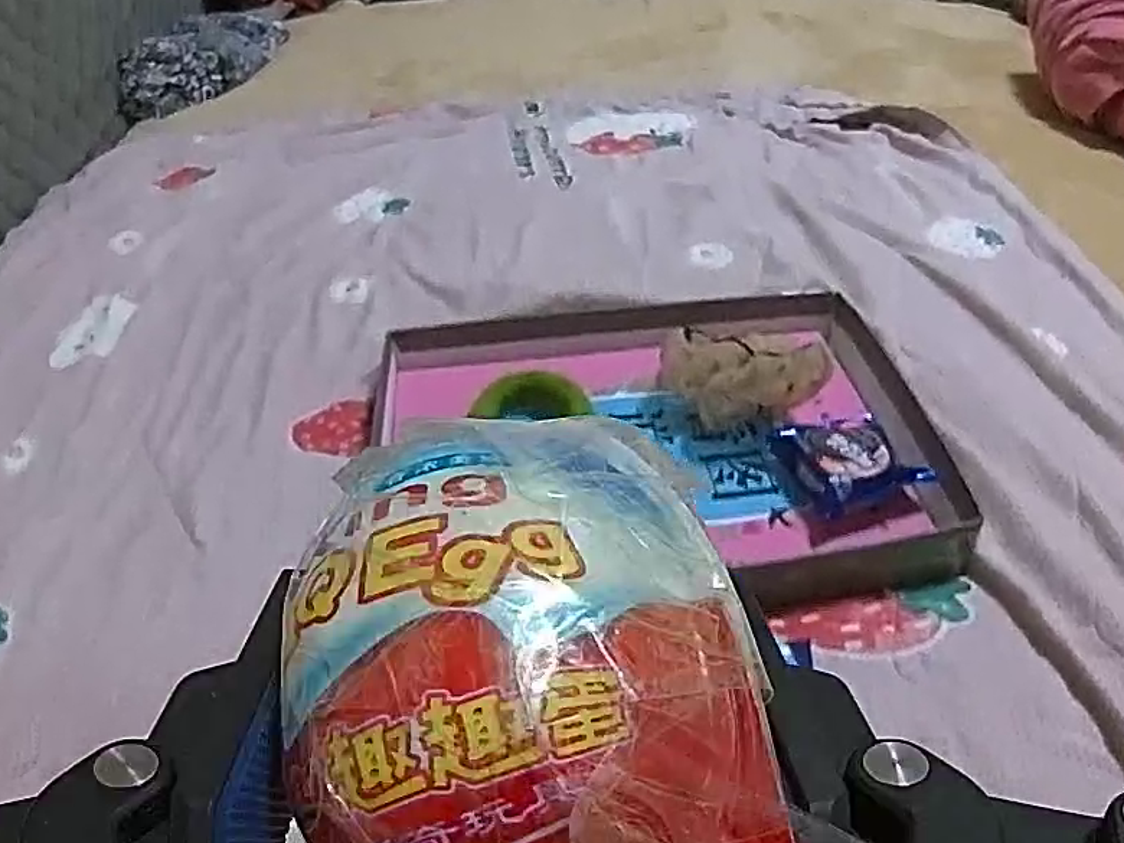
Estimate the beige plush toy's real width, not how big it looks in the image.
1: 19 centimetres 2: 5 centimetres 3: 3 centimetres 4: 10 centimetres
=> 2
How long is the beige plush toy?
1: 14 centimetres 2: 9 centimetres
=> 2
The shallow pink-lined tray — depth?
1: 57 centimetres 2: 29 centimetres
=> 1
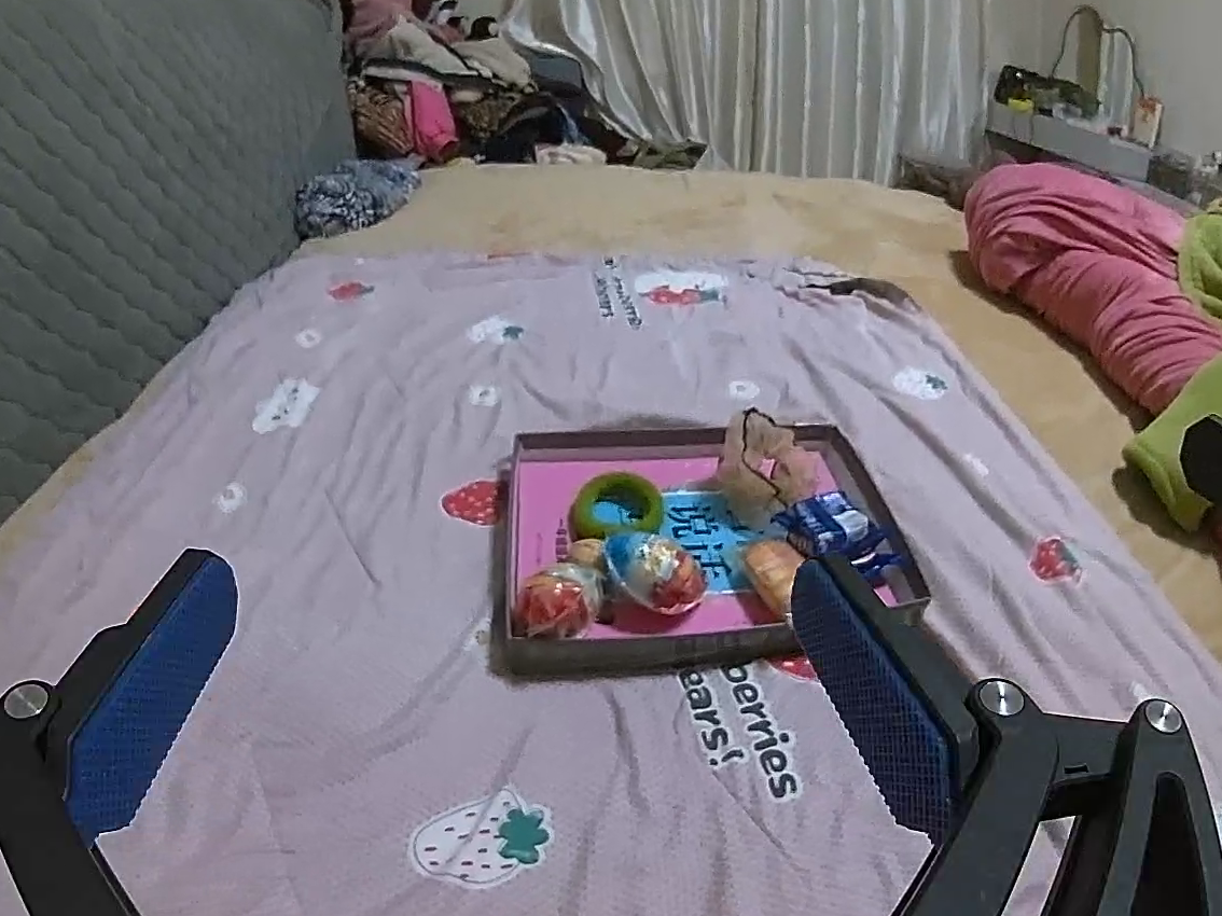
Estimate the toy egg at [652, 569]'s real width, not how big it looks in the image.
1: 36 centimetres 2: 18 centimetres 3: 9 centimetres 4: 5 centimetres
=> 4
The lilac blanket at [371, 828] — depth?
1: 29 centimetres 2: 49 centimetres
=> 1
